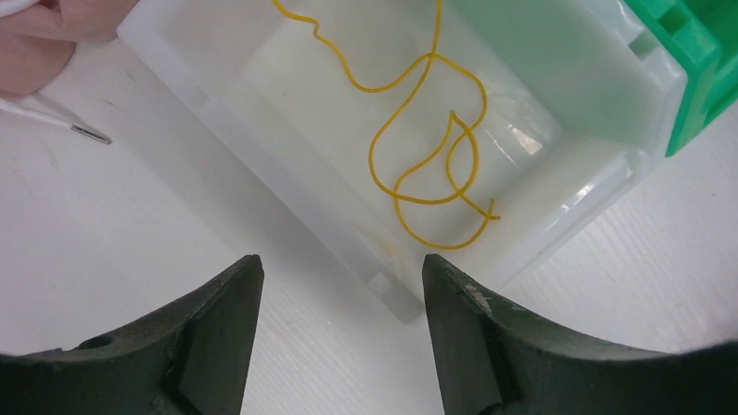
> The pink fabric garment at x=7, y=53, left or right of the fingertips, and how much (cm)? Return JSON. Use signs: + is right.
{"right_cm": -15.3}
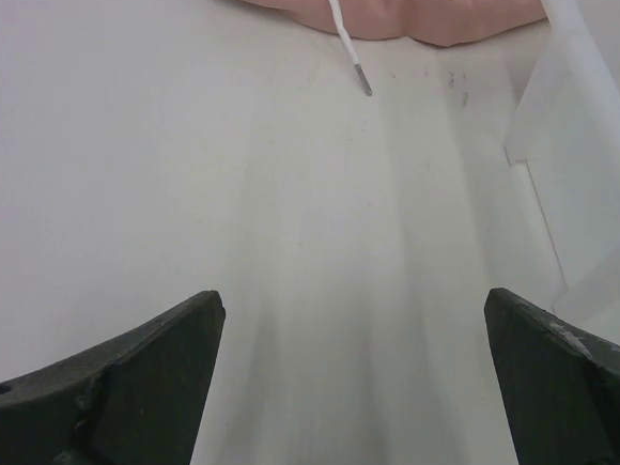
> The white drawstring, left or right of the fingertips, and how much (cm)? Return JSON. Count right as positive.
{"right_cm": -1.1}
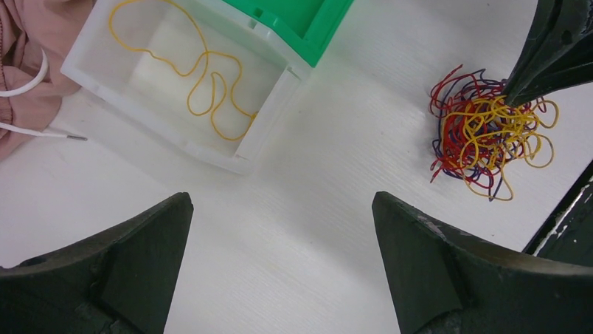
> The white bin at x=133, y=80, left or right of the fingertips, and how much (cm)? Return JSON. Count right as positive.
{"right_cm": -15.9}
